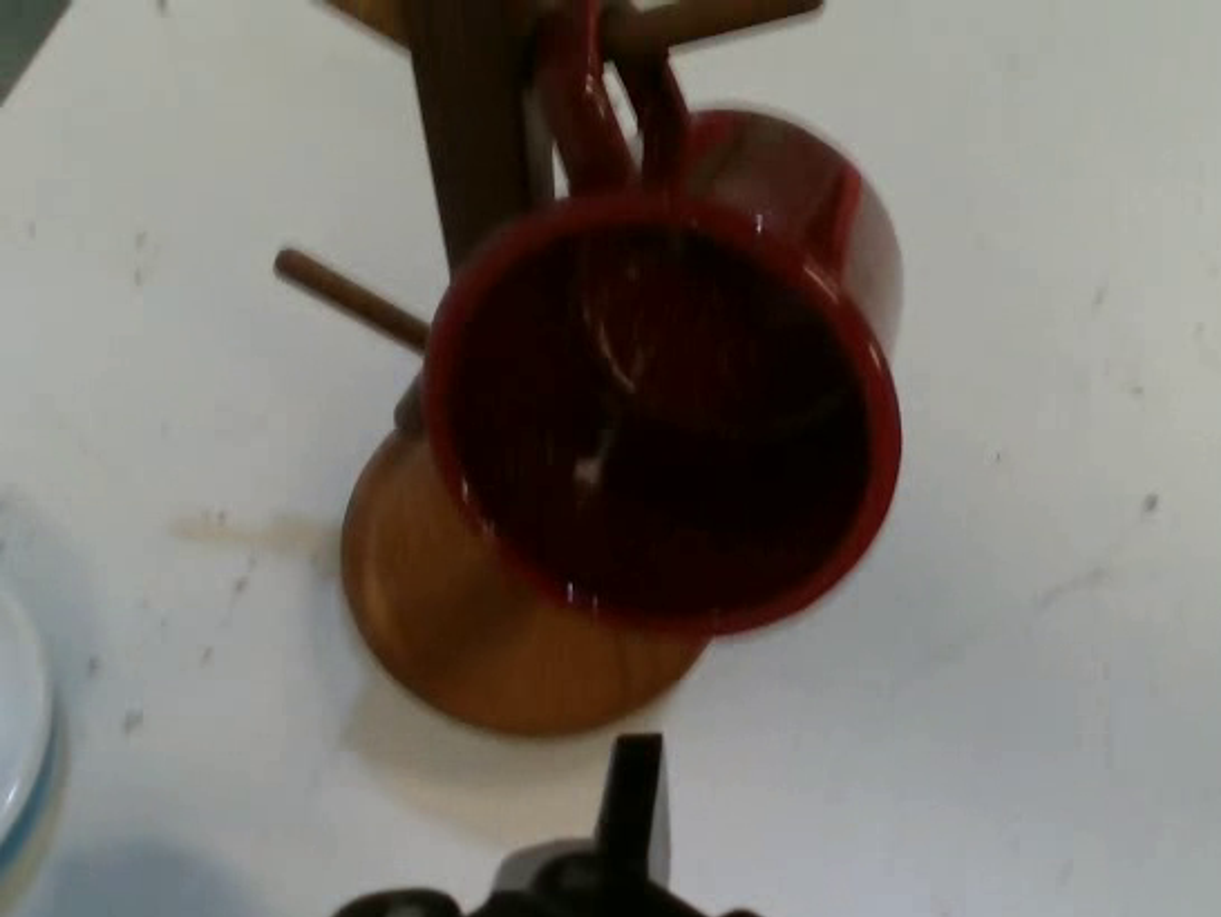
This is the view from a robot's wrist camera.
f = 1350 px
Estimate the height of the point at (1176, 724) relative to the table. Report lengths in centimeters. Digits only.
0.0

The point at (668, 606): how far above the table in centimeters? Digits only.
20.7

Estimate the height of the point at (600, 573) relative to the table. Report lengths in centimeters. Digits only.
20.5

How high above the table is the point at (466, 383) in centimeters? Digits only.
23.8

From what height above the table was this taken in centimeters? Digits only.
49.2

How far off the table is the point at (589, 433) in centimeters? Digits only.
18.8

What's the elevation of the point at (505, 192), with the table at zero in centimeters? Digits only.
24.9

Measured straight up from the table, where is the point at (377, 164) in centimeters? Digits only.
0.0

